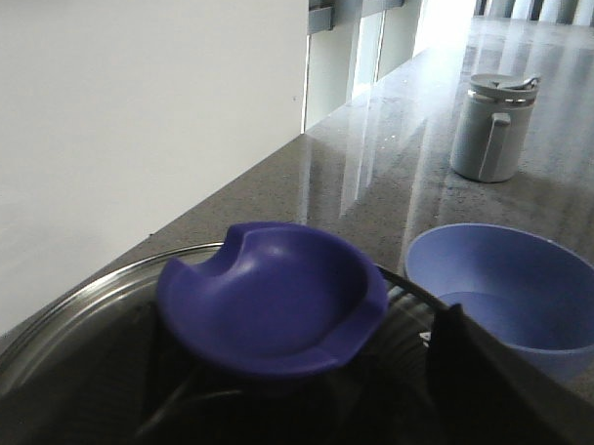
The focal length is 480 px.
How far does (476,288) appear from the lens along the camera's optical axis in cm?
43.3

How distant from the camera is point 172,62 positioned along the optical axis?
44.3cm

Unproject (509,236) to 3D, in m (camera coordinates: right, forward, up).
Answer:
(0.181, 0.412, -0.012)

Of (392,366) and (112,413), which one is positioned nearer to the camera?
(112,413)

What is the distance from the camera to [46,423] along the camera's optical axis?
0.06m

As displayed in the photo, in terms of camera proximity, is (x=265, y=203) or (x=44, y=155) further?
(x=265, y=203)

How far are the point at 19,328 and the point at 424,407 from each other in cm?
33.4

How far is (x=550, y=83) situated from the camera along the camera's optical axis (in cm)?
110.1

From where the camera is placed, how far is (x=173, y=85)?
0.45 meters

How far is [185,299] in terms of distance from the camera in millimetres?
123

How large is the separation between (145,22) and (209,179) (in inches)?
7.70

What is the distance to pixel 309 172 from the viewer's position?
2.080 feet

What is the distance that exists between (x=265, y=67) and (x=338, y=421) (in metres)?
0.52

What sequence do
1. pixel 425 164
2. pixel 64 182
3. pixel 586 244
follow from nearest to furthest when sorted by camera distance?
pixel 64 182 → pixel 586 244 → pixel 425 164

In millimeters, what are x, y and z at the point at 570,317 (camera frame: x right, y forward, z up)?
(208, 372, -72)

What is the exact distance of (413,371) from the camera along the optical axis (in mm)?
164

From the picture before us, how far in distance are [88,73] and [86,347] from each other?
33.8cm

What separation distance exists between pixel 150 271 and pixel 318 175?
0.46 meters

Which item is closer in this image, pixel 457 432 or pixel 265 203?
pixel 457 432

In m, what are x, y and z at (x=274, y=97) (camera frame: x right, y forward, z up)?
(-0.031, 0.641, 0.169)

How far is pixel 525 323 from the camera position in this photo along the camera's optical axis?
400mm

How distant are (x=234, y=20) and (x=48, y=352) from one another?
434 mm

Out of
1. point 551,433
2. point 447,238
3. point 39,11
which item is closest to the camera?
point 551,433
